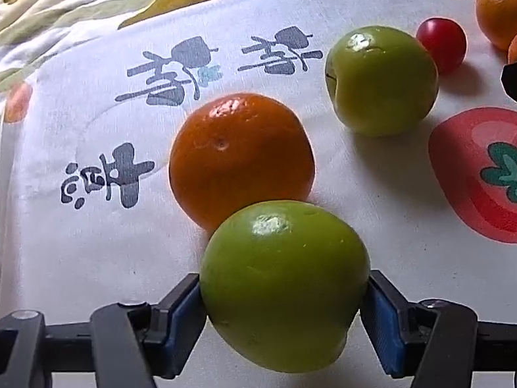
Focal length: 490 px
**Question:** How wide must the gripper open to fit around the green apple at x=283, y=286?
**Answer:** ~45 millimeters

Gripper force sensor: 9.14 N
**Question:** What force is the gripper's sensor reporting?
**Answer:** 9.14 N

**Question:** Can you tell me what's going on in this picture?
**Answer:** A gripper's two jaws are around a green fruit next to an orange one, with more round fruits behind them on a pale printed cloth.

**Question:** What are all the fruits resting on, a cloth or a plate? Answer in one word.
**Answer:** Cloth

